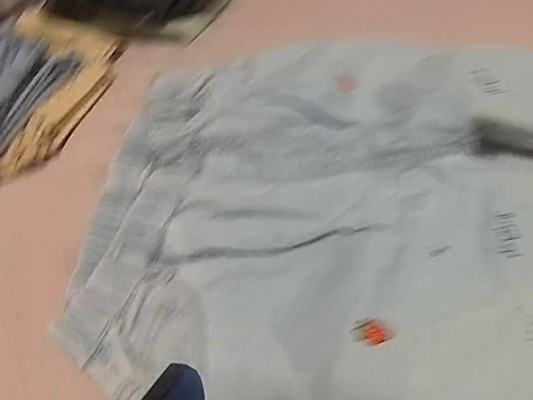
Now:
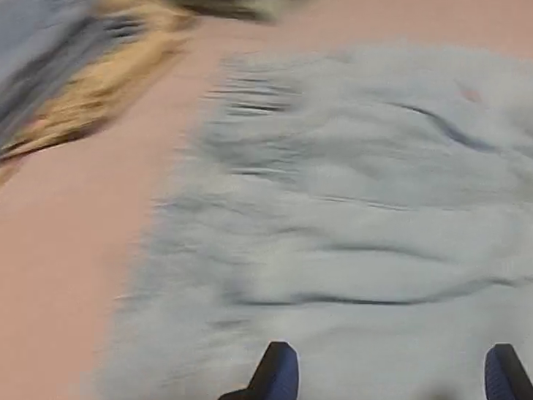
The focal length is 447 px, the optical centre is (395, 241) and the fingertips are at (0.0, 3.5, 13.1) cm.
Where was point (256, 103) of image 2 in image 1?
[169, 117]
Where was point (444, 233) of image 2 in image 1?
[306, 198]
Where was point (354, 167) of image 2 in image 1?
[239, 154]
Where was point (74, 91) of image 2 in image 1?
[32, 127]
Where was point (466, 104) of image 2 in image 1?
[338, 91]
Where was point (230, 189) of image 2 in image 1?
[149, 183]
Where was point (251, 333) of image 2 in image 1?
[165, 280]
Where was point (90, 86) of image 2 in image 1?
[44, 121]
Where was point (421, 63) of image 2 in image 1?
[307, 58]
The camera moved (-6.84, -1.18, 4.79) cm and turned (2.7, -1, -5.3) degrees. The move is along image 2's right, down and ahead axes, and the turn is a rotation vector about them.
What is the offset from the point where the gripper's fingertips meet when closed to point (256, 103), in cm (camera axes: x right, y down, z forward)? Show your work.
Match in image 1: (169, 117)
Lens distortion: too large to triangulate
Depth ≈ 25.6 cm
Right of the camera ≈ -8.5 cm
Down from the camera ≈ -8.4 cm
Offset = (right, down, depth) - fingertips = (-8.5, -8.4, 25.6) - (0.0, 3.5, 13.1) = (-8.5, -11.9, 12.5) cm
Between the fingers? no
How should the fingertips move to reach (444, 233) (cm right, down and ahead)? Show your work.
Match in image 1: (306, 198)
Lens distortion: small
Corrected for the turn = (306, 198) rotated by (-2.7, 1, 5.3) degrees = (318, 212)
Parallax in x = 318 - 444 = -126 px
Pixels from centre = 318 - 395 = -77 px
Depth = (focal length * move right - pixels from centre * move ahead) / parallax = (447 * (-6.84) - (-77) * 4.79) / (-126) = (-3057.48 - (-368.83)) / (-126) = -2688.65 / (-126) = 21.3 cm
Right of the camera = (x - centre x) * depth / focal length = (444 - 395) * 21.3 / 447 = 2.3 cm
Down from the camera = (y - centre y) * depth / focal length = (233 - 241) * 21.3 / 447 = -0.4 cm
Offset = (right, down, depth) - fingertips = (2.3, -0.4, 21.3) - (0.0, 3.5, 13.1) = (2.3, -3.9, 8.2) cm
Between the fingers? no
